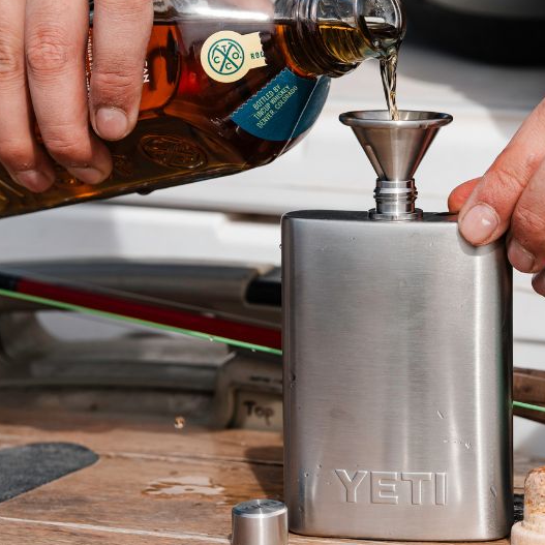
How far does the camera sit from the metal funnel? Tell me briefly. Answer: 819mm, roughly.
